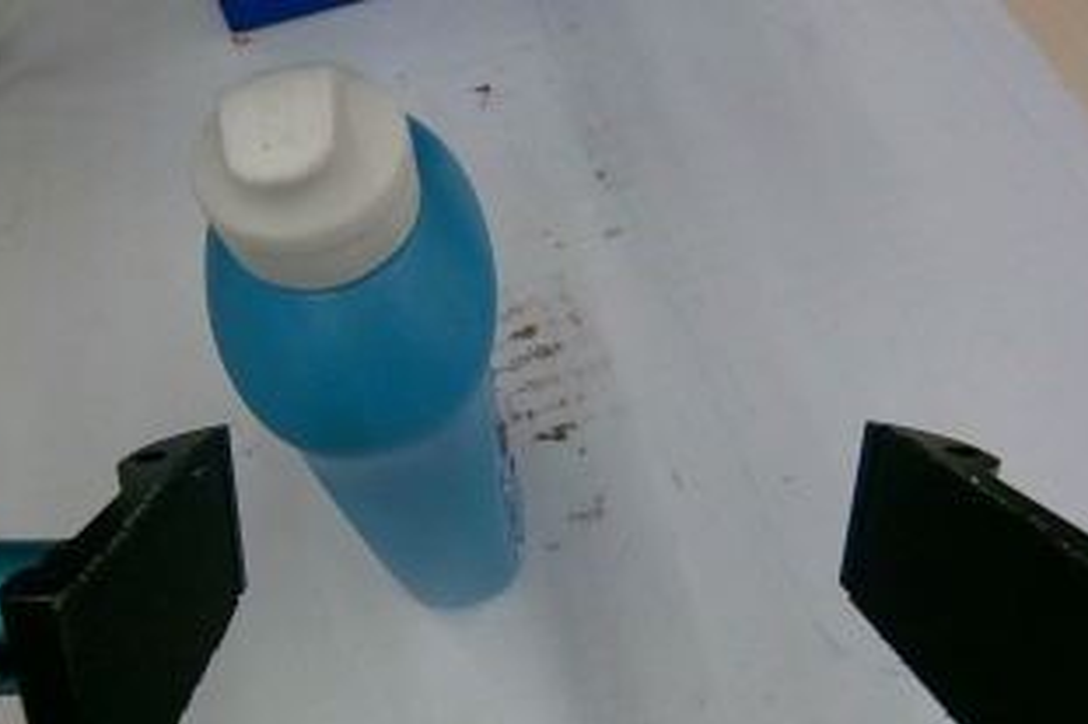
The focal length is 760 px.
In a left-right mirrored copy of this photo, which side shows the cap at pixel (306, 155), left or right? right
Reading the picture as a north-up map, is the cap at pixel (306, 155) further south than the bottle at pixel (351, 281)? no
Is it false that the cap at pixel (306, 155) sits left of the photo's centre? no
